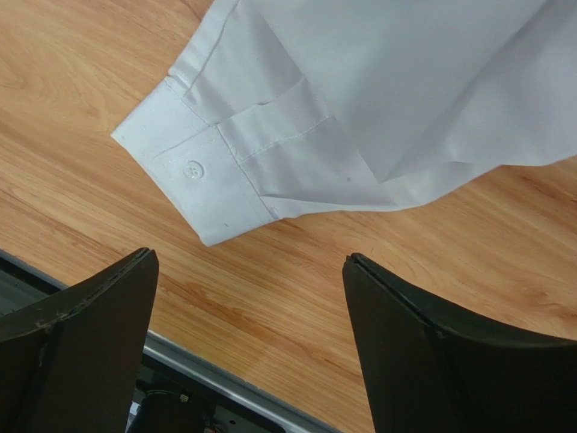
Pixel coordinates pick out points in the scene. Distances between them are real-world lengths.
point (415, 36) / point (75, 49) distance = 6.9 inches
Distance (point (295, 73), point (473, 73)) = 3.1 inches
real distance point (314, 281) to point (277, 198) = 2.6 inches
